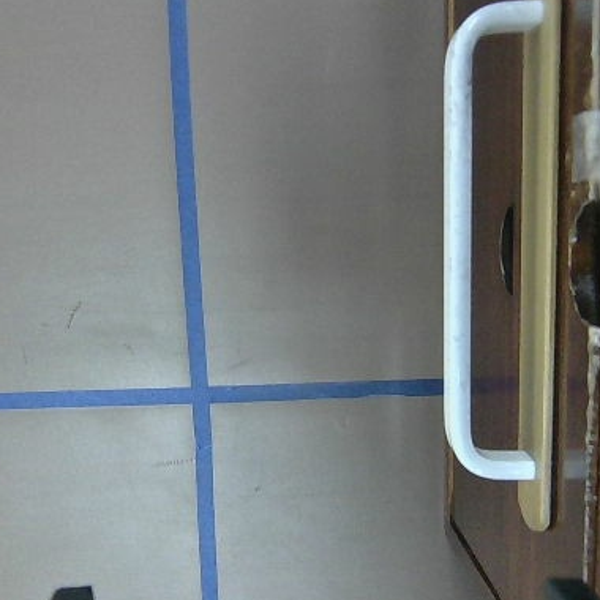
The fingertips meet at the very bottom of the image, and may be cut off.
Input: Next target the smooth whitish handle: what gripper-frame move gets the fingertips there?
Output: 0.069m right, 0.153m up and 0.099m forward.
